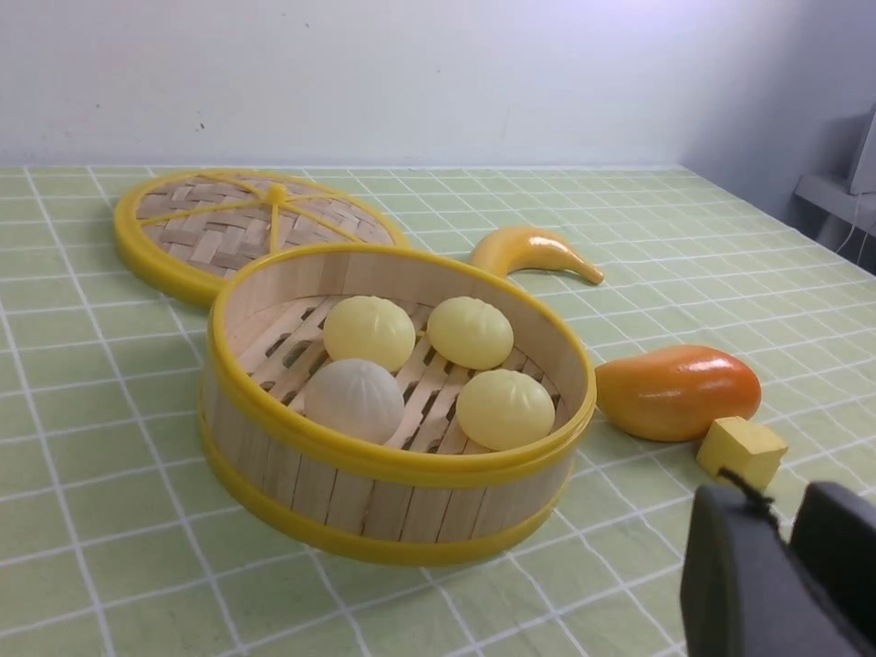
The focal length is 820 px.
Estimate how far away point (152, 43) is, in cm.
67.2
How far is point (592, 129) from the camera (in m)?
1.018
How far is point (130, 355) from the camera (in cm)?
48.9
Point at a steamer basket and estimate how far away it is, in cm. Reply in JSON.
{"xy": [425, 500], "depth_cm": 38.4}
